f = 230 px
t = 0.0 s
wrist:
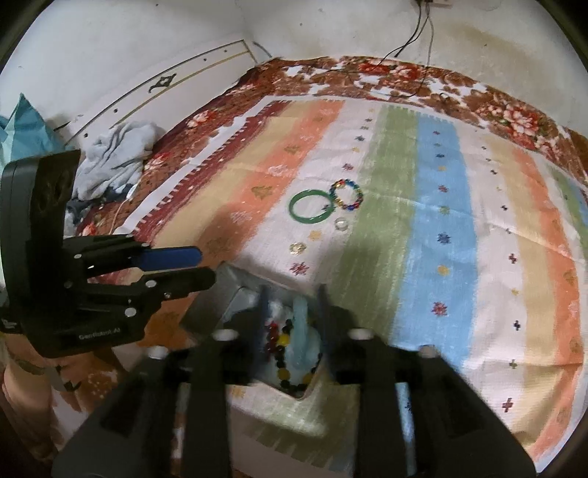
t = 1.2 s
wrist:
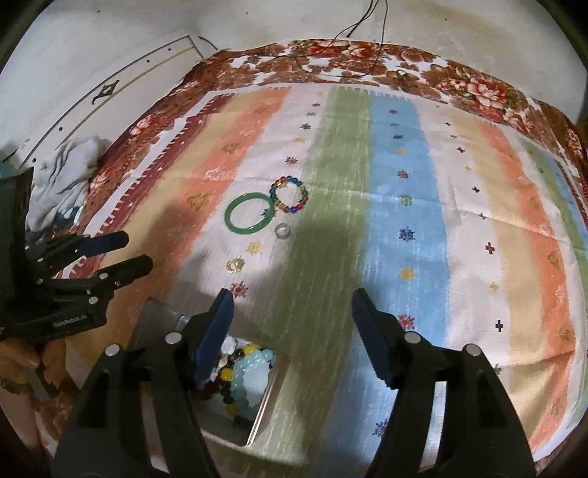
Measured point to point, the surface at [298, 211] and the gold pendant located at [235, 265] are eleven centimetres apart.
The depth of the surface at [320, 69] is sixty-two centimetres.
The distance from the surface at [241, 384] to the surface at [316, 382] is eight centimetres.
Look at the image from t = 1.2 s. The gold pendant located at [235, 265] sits twenty-eight centimetres from the camera.
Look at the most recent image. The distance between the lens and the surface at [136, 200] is thirty-eight centimetres.
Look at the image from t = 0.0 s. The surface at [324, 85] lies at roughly seventy-two centimetres from the camera.
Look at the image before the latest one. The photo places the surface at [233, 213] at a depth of thirty-eight centimetres.
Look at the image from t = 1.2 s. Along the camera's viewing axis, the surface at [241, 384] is nineteen centimetres out.
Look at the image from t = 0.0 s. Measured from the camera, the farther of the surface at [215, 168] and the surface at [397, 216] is the surface at [215, 168].
